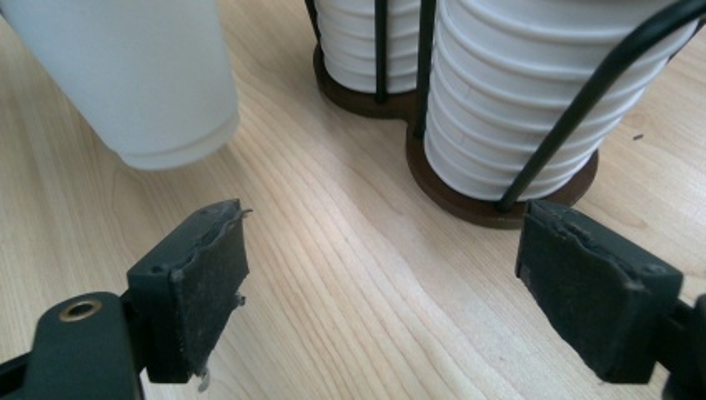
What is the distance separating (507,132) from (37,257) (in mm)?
271

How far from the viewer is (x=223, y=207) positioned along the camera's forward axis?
0.09 meters

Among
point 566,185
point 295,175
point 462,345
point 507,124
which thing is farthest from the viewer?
point 295,175

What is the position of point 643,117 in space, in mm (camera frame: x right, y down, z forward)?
(181, -51, 223)

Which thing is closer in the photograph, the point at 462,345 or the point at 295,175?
the point at 462,345

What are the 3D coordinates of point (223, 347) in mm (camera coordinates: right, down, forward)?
(-65, 74, 181)

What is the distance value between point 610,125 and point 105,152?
0.30 m

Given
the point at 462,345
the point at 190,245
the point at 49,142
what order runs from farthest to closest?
the point at 49,142 > the point at 462,345 > the point at 190,245

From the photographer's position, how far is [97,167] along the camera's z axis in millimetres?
248

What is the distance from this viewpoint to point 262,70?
0.28m

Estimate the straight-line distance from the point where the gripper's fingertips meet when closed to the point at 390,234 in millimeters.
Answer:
92

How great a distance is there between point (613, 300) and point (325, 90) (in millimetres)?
221

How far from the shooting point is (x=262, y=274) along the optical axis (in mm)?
199

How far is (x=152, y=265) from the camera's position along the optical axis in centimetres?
6.5

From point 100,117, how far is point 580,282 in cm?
17.9

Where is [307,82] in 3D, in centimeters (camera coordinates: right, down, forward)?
(-3.3, -8.6, 26.7)

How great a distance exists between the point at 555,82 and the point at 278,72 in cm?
20.7

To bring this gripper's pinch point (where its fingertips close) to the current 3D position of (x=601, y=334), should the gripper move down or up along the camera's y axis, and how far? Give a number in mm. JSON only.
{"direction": "down", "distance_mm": 19}

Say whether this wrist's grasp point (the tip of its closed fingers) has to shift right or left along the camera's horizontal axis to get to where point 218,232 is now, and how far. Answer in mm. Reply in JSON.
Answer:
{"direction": "left", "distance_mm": 38}

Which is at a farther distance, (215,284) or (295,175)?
(295,175)

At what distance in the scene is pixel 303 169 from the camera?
22.9 cm

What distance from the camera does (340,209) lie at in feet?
0.70

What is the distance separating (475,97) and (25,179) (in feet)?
0.97

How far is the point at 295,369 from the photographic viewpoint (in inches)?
6.82

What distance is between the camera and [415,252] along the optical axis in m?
0.20

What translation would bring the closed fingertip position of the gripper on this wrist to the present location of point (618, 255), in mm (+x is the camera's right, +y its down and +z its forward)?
(40, 4, -46)
